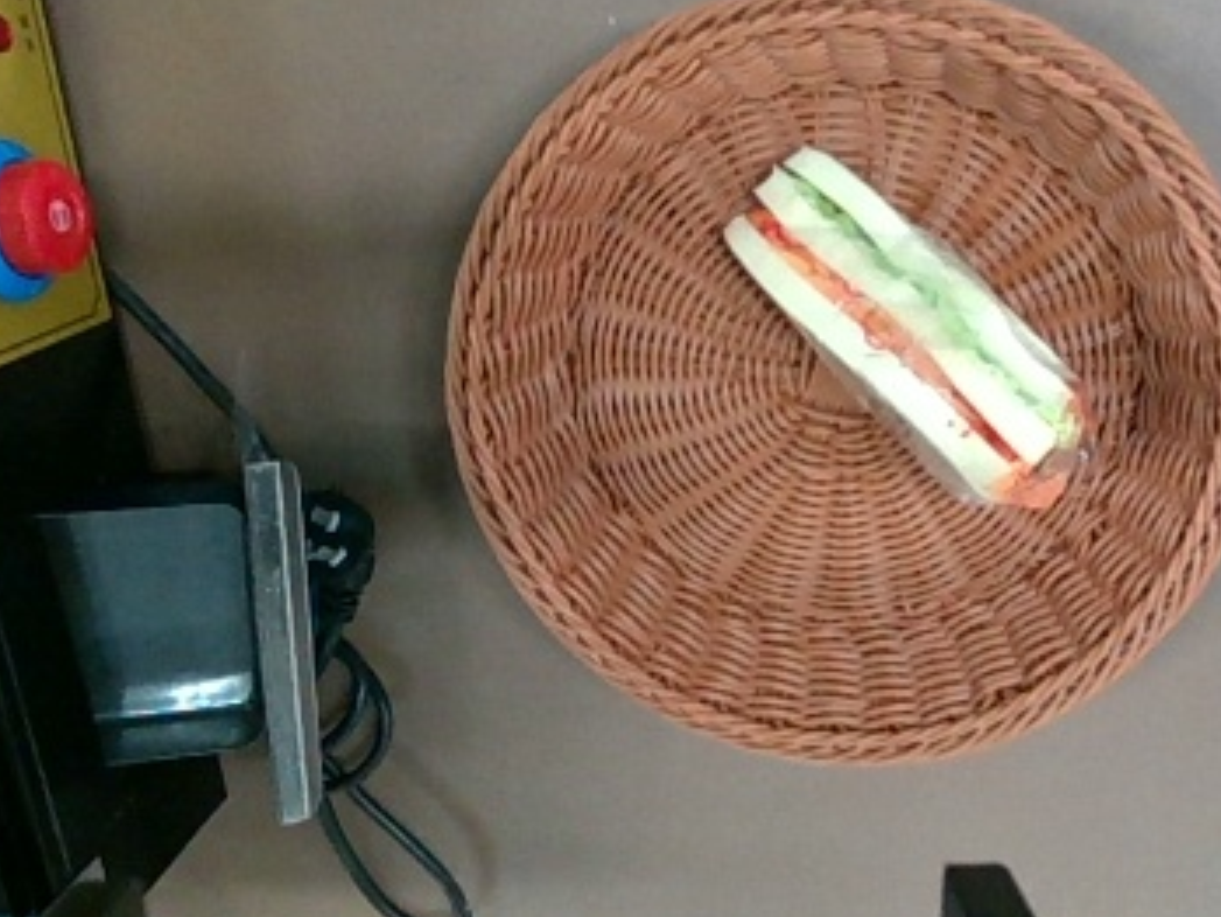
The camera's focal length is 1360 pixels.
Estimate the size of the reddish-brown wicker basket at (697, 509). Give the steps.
True size ≈ 29.3 cm
Edges: (575, 85), (1142, 652)
Size in the image = √((1142 - 575)² + (652 - 85)²) = 802 px
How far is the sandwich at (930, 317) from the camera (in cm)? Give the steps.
True size ≈ 4.9 cm
Edges: (861, 387), (970, 278)
Size in the image = √((970 - 861)² + (387 - 278)²) = 154 px
Depth = focal length · true size / size in the image = 1360 · 4.9 / 154 = 43.3 cm
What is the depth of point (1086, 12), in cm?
49.2
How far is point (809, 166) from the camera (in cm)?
47.5
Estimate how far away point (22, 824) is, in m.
0.50
